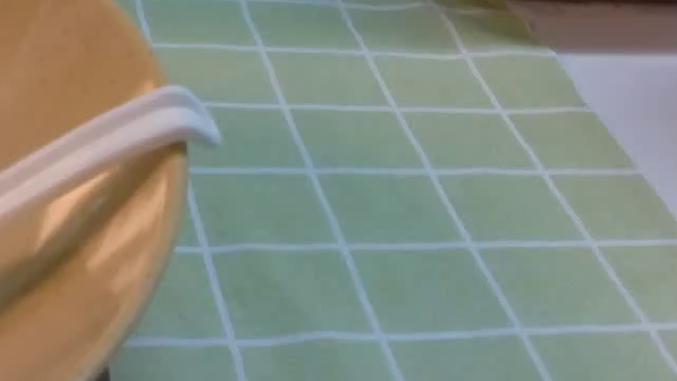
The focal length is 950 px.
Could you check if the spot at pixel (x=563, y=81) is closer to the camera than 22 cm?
No.
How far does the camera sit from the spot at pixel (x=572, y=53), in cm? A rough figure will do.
46
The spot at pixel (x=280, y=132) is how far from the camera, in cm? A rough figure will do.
36
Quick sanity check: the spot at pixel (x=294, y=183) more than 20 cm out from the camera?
Yes.
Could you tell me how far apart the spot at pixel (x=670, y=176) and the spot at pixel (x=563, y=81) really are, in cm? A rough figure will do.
7
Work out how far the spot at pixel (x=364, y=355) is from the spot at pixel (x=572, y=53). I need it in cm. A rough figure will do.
23
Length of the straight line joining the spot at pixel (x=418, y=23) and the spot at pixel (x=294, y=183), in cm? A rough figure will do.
14
